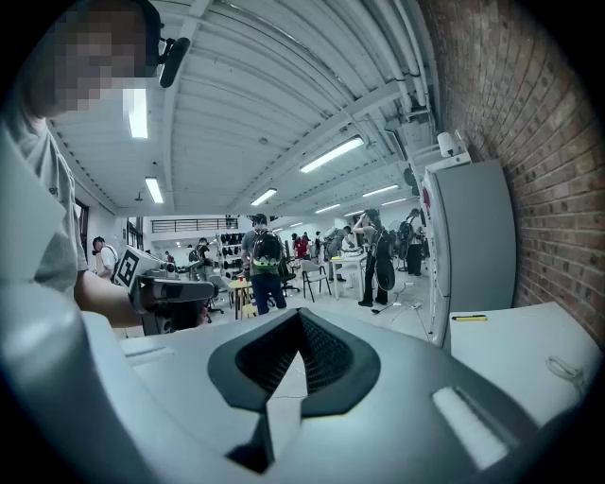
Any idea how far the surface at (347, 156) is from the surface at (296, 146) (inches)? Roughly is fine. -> 49 in
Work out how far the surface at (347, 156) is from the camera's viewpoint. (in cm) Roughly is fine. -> 274 cm
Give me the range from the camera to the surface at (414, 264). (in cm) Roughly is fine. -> 289 cm
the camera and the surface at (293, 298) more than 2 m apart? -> yep
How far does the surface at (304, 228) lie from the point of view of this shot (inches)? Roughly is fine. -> 194 in
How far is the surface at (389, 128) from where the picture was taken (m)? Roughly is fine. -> 1.59 m
